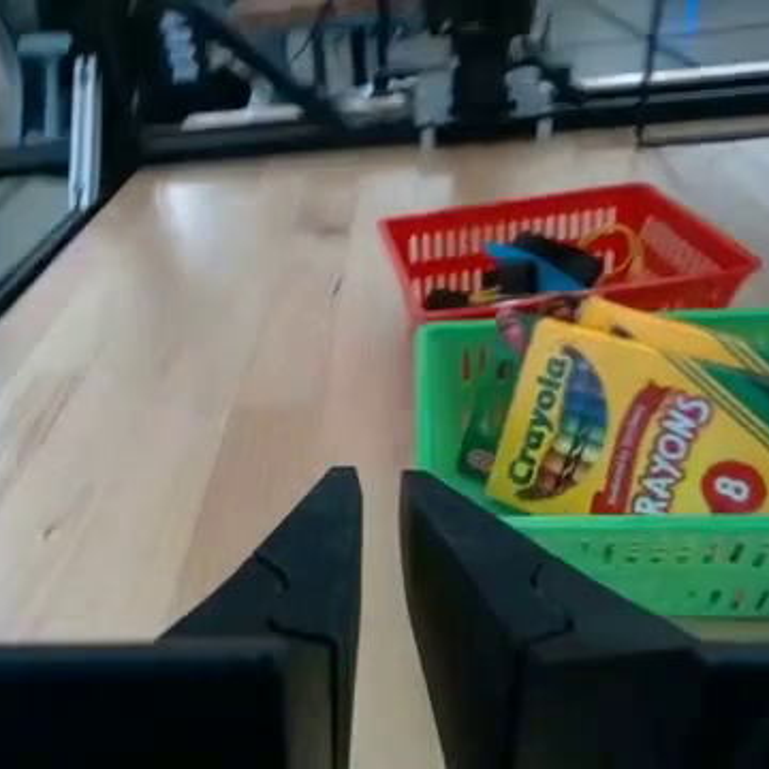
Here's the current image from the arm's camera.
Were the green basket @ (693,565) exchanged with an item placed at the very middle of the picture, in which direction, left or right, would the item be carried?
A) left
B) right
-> B)
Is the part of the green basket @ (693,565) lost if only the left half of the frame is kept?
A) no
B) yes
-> B)
